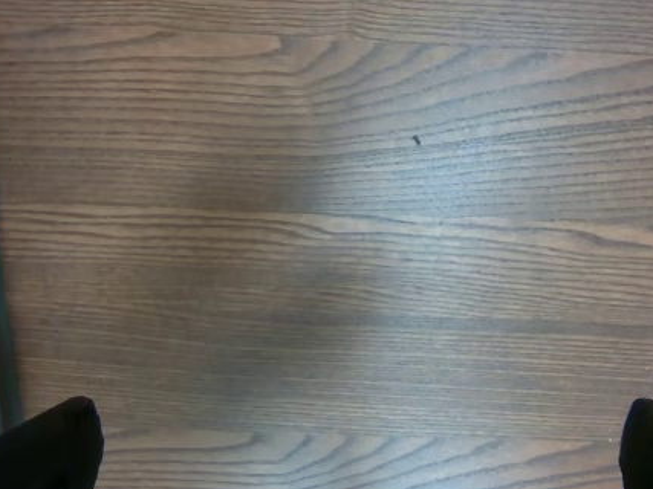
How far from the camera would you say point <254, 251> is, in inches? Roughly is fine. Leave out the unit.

14

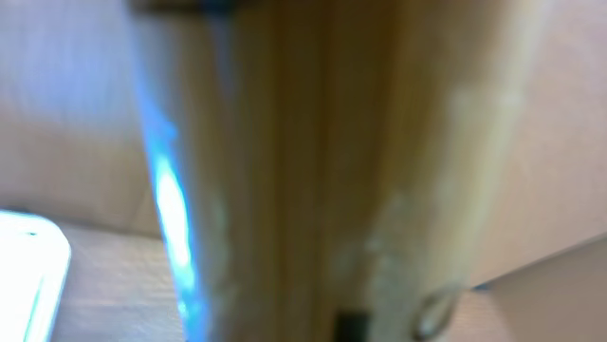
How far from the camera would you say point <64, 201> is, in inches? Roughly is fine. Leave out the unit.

12

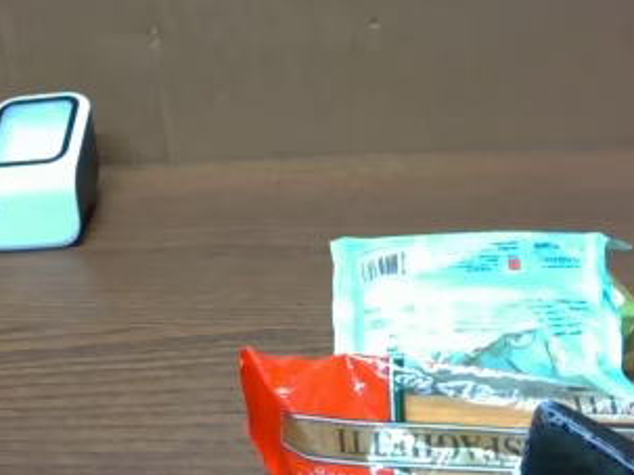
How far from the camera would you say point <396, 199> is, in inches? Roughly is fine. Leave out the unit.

22

